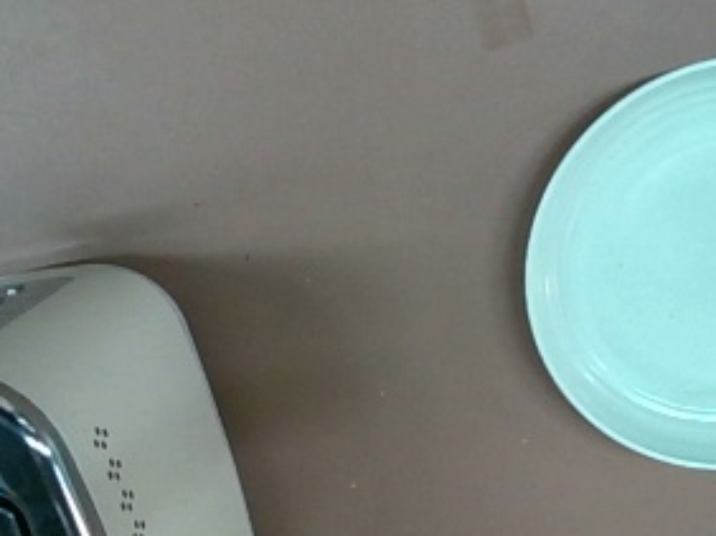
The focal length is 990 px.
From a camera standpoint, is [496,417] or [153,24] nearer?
[153,24]

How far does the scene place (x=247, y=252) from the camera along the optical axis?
19.48 inches

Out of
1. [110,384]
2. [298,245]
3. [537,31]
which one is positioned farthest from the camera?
[298,245]

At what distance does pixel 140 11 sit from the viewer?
47.1cm

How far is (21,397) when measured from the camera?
335 mm

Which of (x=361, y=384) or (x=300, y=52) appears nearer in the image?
(x=300, y=52)

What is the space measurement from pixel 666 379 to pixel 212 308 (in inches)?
9.12

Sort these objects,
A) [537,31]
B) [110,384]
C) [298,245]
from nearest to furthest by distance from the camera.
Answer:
[110,384] < [537,31] < [298,245]

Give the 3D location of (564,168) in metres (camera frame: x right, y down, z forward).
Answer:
(0.096, -0.046, 0.456)

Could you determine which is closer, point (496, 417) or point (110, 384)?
point (110, 384)

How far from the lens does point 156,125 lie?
0.483 meters

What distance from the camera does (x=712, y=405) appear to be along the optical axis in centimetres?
48.6

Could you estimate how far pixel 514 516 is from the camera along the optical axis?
1.702 feet

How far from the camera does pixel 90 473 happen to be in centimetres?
34.7

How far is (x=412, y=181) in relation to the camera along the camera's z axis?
1.574ft

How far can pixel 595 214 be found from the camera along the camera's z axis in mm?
466

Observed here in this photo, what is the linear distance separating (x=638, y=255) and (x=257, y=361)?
19.8cm

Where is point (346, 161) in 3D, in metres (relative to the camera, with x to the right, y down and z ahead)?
(-0.005, -0.051, 0.480)

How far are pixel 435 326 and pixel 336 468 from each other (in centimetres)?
9.5

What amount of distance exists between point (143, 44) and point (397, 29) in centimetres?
12.0

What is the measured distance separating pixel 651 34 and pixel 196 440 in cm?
28.2

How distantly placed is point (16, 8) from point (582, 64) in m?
0.268

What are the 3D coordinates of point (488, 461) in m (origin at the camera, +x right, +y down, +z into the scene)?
(0.069, 0.102, 0.512)
